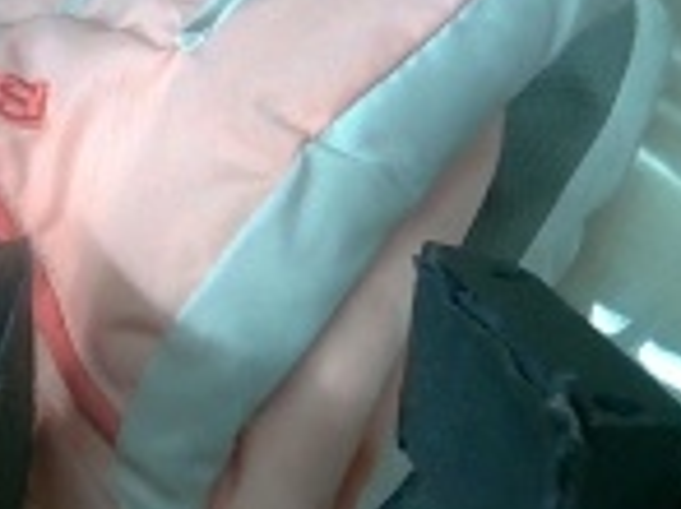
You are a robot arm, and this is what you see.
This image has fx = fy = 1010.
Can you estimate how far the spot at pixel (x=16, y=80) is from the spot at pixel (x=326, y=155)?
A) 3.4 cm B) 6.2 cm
A

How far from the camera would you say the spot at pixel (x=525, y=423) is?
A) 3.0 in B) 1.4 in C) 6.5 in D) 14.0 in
A

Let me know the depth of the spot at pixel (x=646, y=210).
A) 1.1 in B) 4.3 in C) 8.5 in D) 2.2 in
C

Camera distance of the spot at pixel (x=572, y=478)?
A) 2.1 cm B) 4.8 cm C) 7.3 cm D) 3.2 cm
C

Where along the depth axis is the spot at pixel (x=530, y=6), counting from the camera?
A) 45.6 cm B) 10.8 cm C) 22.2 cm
B

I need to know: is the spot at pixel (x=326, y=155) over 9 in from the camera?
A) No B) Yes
A

